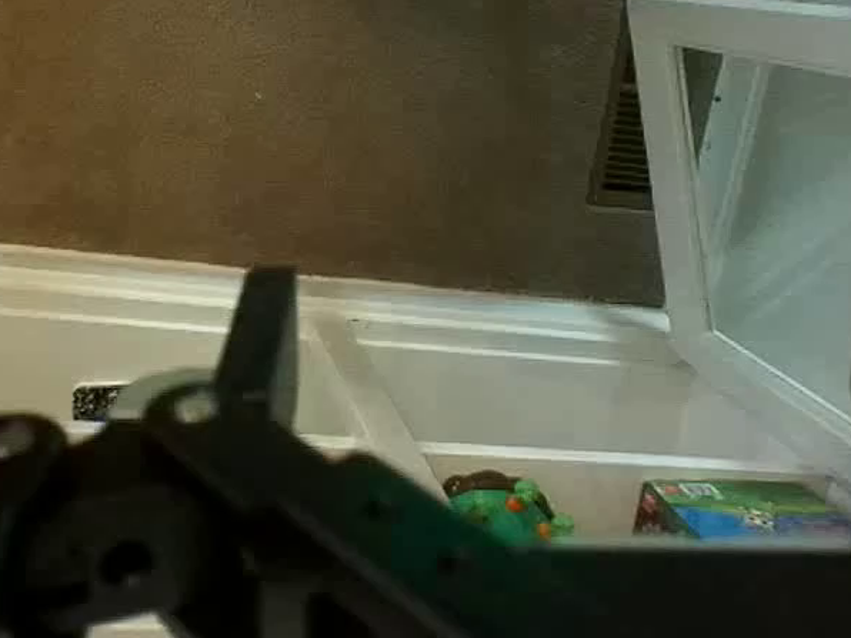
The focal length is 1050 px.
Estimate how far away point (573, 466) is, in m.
1.082
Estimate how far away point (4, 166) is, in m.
1.266
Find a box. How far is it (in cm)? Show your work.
Position in the image: (694, 508)
Opposite edges: (638, 507), (843, 515)
Apparent size = √((843 − 638)² + (515 − 507)²) = 205 px
Real size ≈ 20.7 cm
Distance = focal length × real size ÷ apparent size = 1050 × 20.7 ÷ 205 = 106.0 cm
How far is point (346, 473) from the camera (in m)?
0.097
